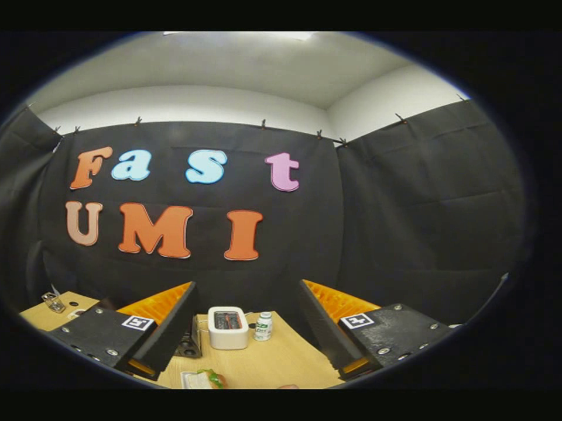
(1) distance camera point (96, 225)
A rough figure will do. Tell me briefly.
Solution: Point (96, 225) sits 62 centimetres from the camera.
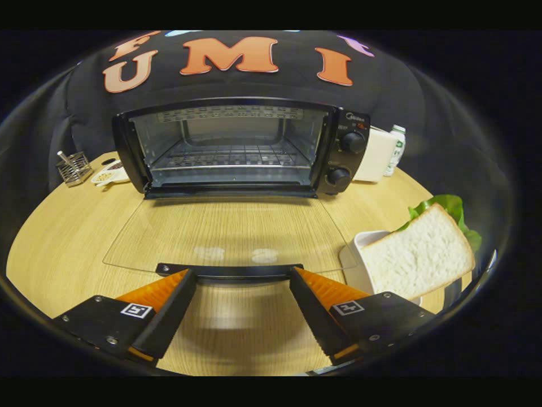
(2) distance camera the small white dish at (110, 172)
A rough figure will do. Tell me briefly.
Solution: The small white dish at (110, 172) sits 37 centimetres from the camera.
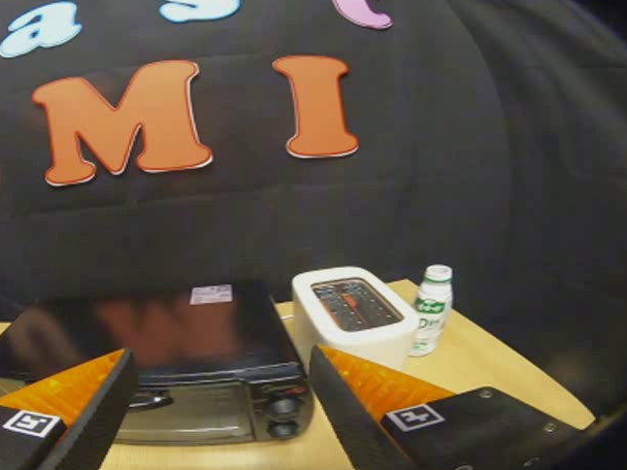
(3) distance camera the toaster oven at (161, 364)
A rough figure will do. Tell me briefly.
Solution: The toaster oven at (161, 364) sits 25 centimetres from the camera.
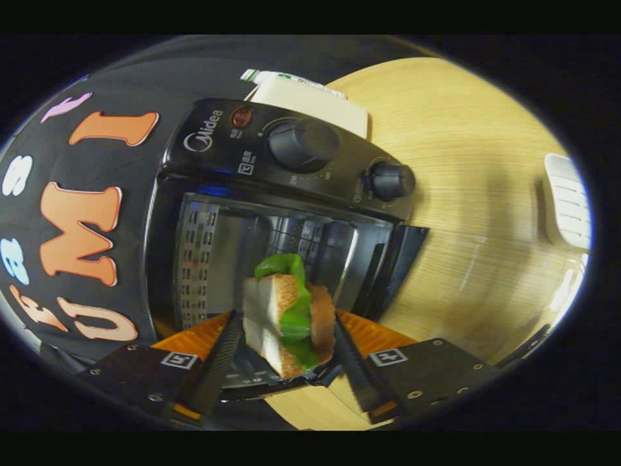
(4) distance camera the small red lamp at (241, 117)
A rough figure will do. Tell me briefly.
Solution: The small red lamp at (241, 117) sits 9 centimetres from the camera.
